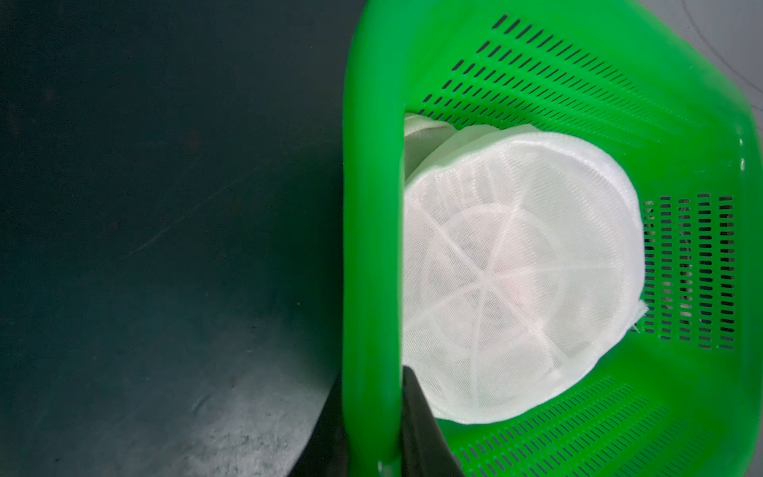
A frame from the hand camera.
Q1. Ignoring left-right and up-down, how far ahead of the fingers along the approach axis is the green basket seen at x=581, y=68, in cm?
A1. Roughly 8.2 cm.

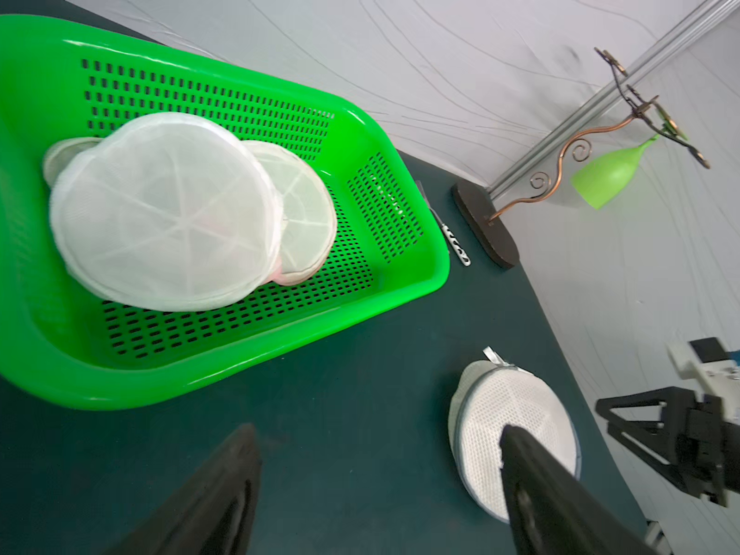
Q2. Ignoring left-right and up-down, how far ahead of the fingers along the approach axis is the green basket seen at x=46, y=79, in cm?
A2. Roughly 19.3 cm.

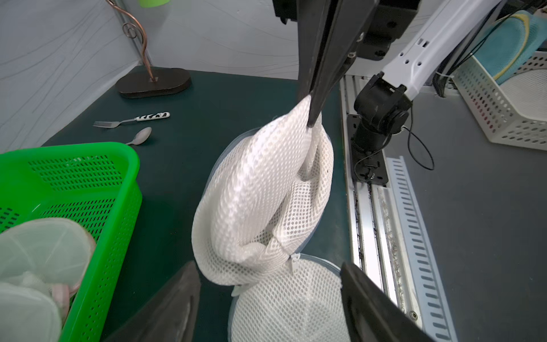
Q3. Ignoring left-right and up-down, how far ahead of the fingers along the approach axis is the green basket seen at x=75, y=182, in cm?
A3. Roughly 24.2 cm.

